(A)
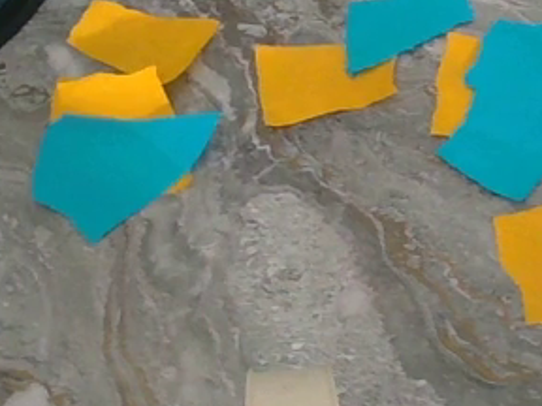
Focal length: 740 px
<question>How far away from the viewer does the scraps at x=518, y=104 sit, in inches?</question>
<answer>12.4 in</answer>
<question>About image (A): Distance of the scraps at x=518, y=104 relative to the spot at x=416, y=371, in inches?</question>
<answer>5.1 in</answer>
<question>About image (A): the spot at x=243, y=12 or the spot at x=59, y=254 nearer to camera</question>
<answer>the spot at x=59, y=254</answer>
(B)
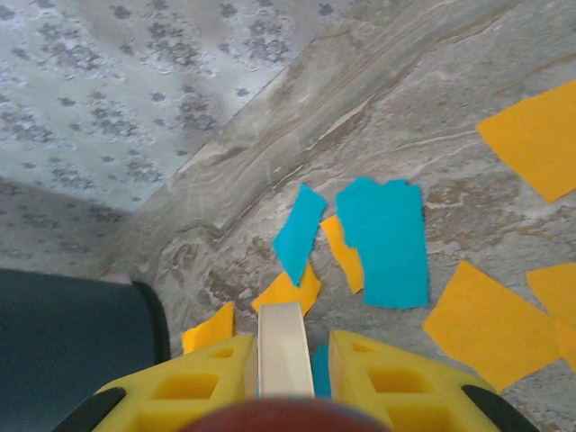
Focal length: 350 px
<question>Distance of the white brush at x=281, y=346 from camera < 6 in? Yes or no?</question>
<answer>yes</answer>
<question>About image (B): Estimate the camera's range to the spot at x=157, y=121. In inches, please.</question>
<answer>15.3 in</answer>
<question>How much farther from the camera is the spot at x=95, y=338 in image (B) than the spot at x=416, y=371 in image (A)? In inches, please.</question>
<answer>2.5 in</answer>
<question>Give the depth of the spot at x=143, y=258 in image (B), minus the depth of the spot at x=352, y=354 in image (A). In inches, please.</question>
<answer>7.6 in</answer>
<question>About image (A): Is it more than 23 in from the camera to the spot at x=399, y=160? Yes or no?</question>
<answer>no</answer>
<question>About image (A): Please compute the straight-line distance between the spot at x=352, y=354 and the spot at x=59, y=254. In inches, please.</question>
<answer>5.2 in</answer>
